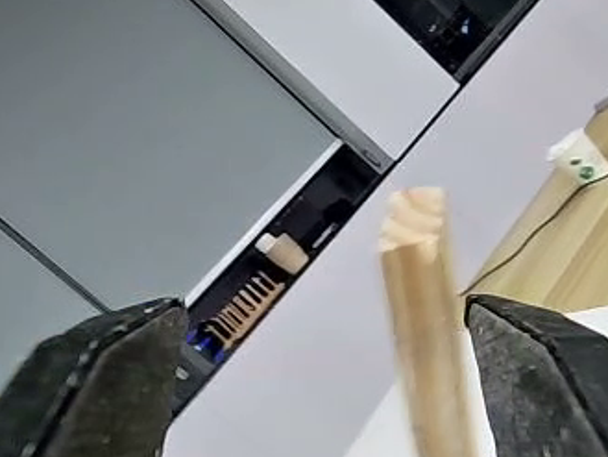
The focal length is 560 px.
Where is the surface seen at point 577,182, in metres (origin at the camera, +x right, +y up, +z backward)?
(0.475, 0.078, -0.984)

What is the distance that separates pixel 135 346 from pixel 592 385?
6.0 centimetres

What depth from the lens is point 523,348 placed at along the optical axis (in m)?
0.076

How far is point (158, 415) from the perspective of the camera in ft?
0.284

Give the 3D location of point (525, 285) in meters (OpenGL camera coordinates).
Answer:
(0.328, -0.085, -0.820)

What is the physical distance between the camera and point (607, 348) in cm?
6.9

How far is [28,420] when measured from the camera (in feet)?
0.198

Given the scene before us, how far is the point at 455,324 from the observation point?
0.111 metres

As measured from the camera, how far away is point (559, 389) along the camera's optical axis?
0.065 meters

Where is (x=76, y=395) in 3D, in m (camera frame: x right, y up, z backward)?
(-0.026, -0.019, -0.064)

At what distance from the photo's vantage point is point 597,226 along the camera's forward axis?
780 mm

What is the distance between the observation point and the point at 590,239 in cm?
76.6

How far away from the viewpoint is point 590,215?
2.706ft
